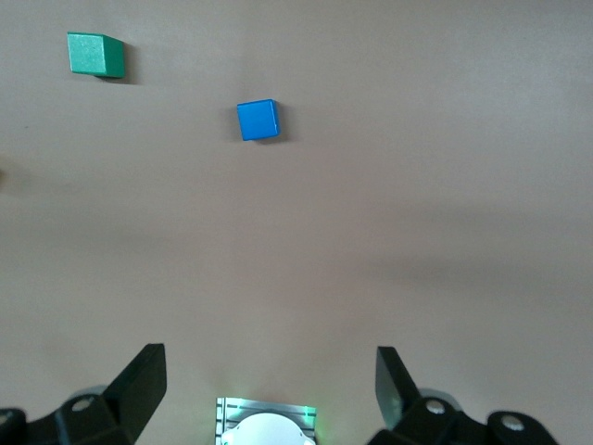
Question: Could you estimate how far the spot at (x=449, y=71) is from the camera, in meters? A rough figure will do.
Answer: It's 0.51 meters away.

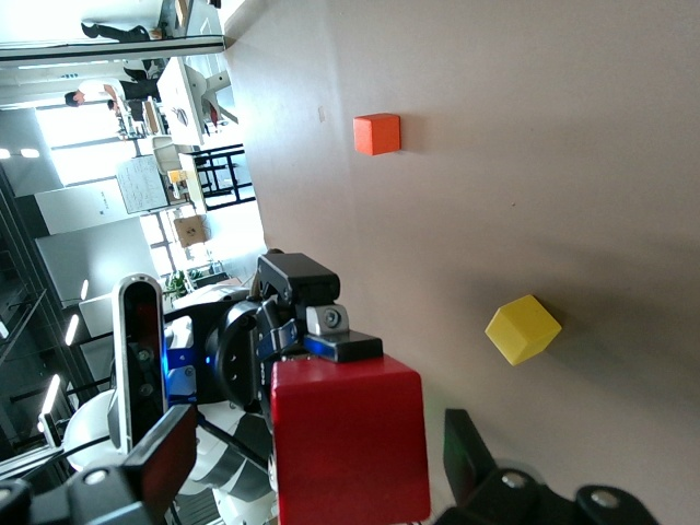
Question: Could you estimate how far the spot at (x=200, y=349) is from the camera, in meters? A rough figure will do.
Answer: It's 0.28 meters away.

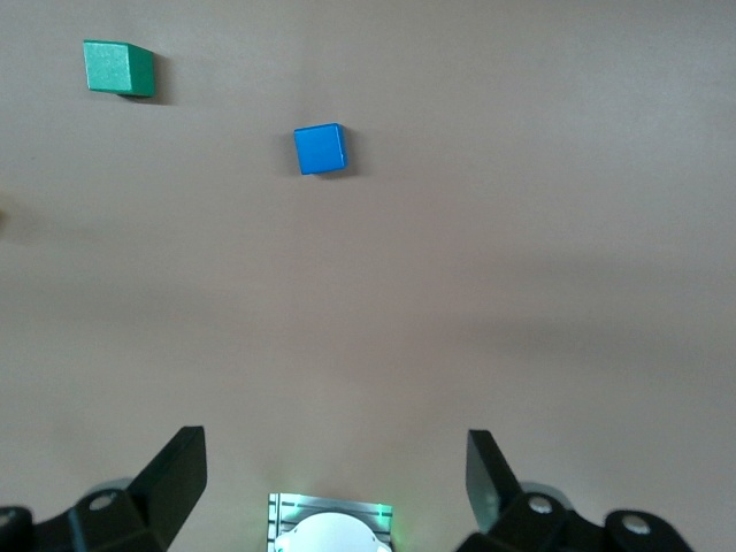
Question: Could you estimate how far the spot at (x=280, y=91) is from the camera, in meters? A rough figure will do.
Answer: It's 0.52 meters away.

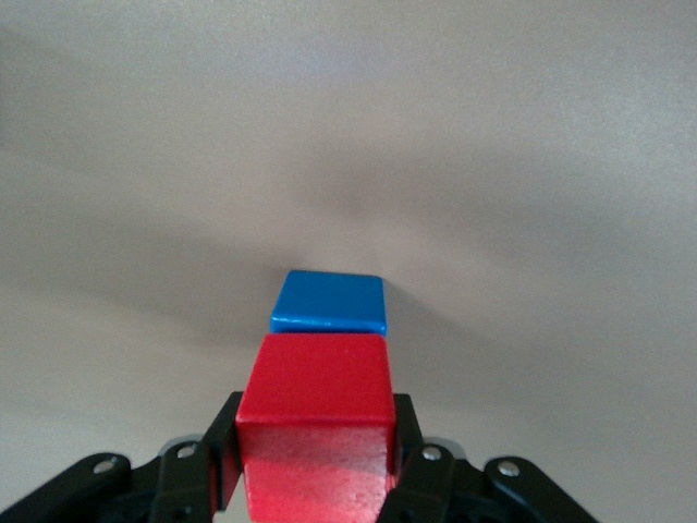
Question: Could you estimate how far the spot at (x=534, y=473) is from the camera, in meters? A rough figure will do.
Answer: It's 0.11 meters away.

